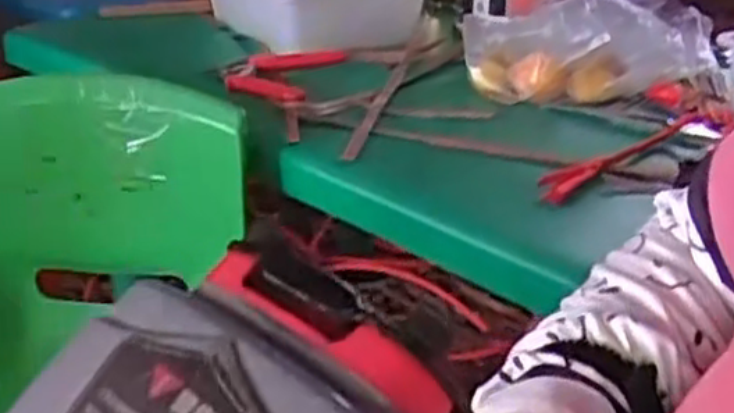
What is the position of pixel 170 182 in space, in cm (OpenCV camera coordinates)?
(-18.0, -2.2, 89.0)

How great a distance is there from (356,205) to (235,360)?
0.643 metres

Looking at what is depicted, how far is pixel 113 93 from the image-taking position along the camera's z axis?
33.15 inches

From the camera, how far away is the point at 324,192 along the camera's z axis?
0.789 meters

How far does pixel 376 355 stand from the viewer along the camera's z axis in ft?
0.453

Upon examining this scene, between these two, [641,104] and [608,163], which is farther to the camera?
[641,104]

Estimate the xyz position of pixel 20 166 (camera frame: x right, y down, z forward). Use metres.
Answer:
(-0.312, -0.036, 0.875)

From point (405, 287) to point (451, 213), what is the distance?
825 millimetres

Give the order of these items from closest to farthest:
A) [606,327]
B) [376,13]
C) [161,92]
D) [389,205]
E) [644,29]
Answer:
[606,327], [389,205], [161,92], [644,29], [376,13]

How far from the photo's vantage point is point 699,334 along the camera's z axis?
1.068 feet

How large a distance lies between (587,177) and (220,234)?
1.244 feet

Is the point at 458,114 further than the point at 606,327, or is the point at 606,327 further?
the point at 458,114

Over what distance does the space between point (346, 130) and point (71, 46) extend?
0.439 meters

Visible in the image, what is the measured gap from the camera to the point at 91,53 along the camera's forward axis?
1112mm

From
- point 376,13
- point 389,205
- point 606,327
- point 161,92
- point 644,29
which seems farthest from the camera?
point 376,13

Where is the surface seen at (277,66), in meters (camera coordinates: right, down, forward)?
(-0.095, -0.148, 1.021)

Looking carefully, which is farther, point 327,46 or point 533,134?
point 327,46

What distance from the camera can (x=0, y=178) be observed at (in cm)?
87.9

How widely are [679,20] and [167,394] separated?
96.0 centimetres

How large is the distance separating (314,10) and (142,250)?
1.030 ft

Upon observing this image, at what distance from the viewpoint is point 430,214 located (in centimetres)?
73.0

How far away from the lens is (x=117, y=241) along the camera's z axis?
93.2 centimetres

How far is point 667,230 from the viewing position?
0.360 metres
